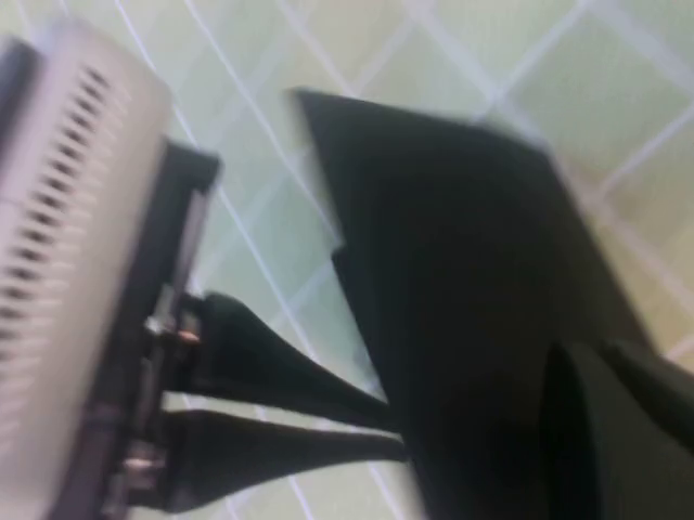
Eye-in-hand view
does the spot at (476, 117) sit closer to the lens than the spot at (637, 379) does no
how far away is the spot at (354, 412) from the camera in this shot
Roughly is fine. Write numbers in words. eighteen centimetres
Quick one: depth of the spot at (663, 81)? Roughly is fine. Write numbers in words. nineteen centimetres
